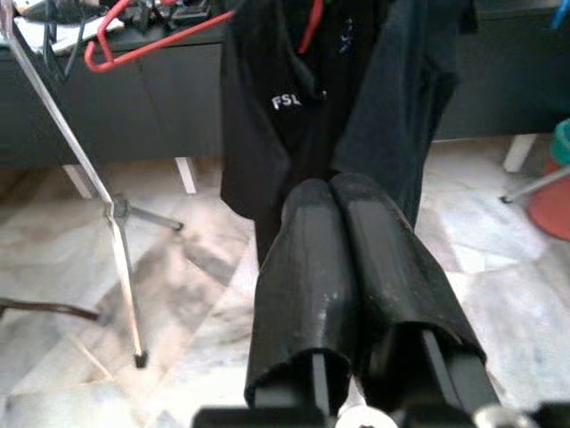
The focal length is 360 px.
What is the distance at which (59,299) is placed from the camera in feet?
3.23

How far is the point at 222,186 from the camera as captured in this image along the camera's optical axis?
0.56m

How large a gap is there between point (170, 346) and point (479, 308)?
2.525 ft

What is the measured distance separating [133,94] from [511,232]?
1.12 m

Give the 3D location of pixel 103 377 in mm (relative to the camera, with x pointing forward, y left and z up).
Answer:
(819, 415, -386)

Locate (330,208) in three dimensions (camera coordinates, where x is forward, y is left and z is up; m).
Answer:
(0.073, -0.010, 0.000)

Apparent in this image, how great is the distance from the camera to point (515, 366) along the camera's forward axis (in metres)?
0.78

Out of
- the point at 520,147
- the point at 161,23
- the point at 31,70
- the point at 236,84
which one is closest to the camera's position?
the point at 236,84

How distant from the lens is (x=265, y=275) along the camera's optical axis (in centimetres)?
7.0

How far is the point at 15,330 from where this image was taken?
92.2cm

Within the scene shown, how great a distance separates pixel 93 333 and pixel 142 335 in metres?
0.15

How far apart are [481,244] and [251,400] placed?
1.13m

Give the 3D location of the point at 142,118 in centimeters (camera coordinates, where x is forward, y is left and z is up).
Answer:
(92.0, 36.7, 23.6)

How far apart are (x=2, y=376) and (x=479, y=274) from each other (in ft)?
3.98

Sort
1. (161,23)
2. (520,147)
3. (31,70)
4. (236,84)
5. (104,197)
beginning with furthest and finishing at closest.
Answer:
1. (520,147)
2. (161,23)
3. (104,197)
4. (31,70)
5. (236,84)

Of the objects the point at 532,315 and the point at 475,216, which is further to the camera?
the point at 475,216

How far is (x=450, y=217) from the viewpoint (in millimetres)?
1125

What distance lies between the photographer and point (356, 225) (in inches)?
2.68

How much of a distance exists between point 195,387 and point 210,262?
1.170ft

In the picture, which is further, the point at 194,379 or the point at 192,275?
the point at 192,275

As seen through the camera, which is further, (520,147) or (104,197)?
(520,147)

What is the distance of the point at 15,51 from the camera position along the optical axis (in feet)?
1.81

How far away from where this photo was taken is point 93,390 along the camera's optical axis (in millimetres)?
801
